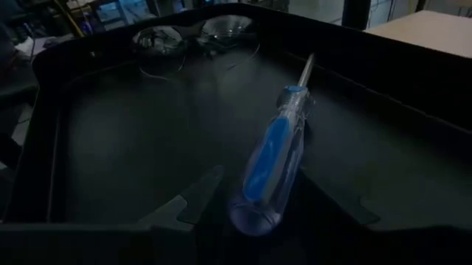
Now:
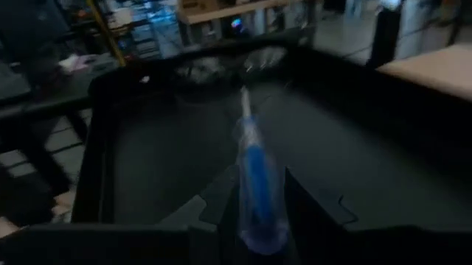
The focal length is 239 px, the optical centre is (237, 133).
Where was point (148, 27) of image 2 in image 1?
[115, 5]
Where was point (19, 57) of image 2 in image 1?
out of view
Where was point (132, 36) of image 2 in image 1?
[98, 16]
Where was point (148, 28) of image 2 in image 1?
[115, 6]
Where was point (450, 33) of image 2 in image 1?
[417, 2]
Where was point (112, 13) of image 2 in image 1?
out of view
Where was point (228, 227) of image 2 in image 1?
on the gripper
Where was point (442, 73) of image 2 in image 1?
[409, 39]
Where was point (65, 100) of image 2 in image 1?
[26, 87]
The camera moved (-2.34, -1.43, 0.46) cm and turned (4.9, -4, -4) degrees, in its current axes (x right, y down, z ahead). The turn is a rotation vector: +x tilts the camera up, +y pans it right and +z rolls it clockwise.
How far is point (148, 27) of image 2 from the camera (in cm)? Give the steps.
Match in image 1: (115, 5)
Lens distortion: small
Without the rotation = (115, 5) rotated by (-4.9, 4, 4) degrees = (148, 27)
Disparity in x = 148 - 148 = 0 px, too small to triangulate
Depth by eye ~ 397.5 cm
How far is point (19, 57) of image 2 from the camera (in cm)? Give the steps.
Match in image 1: out of view, so can't triangulate
Depth by eye ~ 69.7 cm
